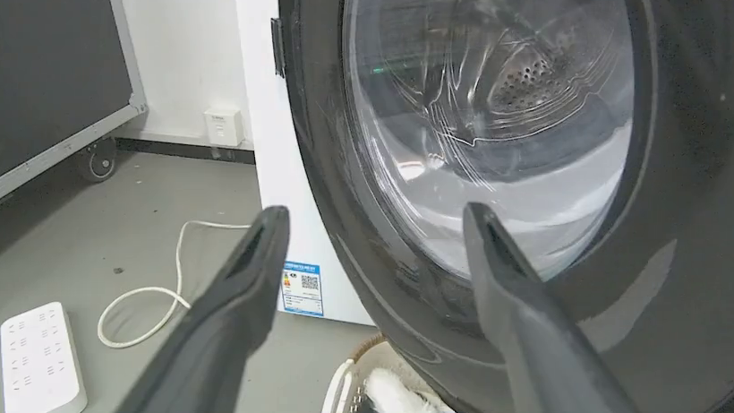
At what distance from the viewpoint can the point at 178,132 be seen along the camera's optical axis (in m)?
1.300

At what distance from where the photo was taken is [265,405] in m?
0.636

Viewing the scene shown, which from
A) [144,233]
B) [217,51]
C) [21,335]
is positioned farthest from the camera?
[217,51]

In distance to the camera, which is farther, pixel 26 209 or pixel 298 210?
pixel 26 209

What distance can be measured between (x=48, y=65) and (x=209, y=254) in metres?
0.540

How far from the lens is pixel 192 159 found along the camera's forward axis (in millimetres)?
1324

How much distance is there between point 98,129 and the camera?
43.91 inches

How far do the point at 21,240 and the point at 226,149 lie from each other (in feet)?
1.725

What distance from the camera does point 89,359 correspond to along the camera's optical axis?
2.346 feet

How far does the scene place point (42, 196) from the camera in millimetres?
1161

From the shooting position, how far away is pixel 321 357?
70.4cm

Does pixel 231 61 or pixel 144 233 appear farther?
pixel 231 61

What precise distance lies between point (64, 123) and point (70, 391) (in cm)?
65.0

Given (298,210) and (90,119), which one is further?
(90,119)

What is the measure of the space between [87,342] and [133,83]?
0.754 m

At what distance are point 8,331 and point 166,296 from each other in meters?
0.244

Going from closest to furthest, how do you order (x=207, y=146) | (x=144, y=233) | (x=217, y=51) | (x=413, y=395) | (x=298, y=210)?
(x=413, y=395)
(x=298, y=210)
(x=144, y=233)
(x=217, y=51)
(x=207, y=146)

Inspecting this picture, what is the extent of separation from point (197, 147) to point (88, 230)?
39.6 cm

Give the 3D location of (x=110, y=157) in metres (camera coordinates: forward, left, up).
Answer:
(1.229, 0.709, 0.136)

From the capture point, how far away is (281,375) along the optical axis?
67.6 cm

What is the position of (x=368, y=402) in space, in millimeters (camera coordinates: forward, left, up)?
(503, -2, -223)

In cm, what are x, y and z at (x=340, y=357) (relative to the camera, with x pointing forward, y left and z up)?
(70.0, 4.2, -23.8)

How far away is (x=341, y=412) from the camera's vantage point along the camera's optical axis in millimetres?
479
